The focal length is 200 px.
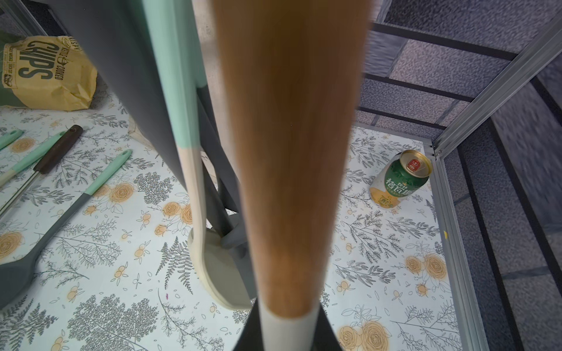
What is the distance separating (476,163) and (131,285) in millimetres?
735

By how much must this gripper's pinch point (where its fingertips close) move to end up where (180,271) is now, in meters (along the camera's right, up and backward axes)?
(-0.174, -0.097, -0.234)

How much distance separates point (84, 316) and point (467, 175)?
79.1cm

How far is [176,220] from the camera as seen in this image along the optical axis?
37.1cm

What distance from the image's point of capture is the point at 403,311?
326 millimetres

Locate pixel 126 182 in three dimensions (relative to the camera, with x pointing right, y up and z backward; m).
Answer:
(-0.324, -0.010, -0.403)

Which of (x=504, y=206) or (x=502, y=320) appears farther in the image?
(x=504, y=206)

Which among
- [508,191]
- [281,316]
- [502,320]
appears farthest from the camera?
[508,191]

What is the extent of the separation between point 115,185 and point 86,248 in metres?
0.115

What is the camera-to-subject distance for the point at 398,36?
16.21 inches

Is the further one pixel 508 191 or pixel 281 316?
pixel 508 191

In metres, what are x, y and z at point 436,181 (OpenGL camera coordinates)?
(0.386, -0.011, -0.496)

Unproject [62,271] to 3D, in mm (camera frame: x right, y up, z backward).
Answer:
(-355, -141, -315)

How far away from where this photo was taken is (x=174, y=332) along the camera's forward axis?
288 millimetres

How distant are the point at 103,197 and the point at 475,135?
83.8 cm

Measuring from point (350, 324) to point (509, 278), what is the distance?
0.295 metres

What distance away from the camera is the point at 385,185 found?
0.376m

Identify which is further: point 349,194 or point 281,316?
point 349,194

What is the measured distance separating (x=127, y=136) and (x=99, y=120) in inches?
3.73

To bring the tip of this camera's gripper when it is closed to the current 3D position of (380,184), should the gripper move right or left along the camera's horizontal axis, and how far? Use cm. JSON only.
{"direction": "right", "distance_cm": 19.0}

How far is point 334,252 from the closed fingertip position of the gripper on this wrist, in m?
0.297

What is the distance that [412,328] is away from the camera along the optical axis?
315 mm

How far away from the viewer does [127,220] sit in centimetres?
36.4

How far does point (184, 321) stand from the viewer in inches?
11.63

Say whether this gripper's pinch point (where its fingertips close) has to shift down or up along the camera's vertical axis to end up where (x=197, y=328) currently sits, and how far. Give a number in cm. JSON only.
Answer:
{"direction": "down", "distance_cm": 15.9}

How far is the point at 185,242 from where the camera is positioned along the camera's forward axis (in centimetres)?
35.3

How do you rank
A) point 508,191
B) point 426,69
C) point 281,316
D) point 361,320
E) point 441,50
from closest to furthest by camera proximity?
1. point 281,316
2. point 361,320
3. point 508,191
4. point 441,50
5. point 426,69
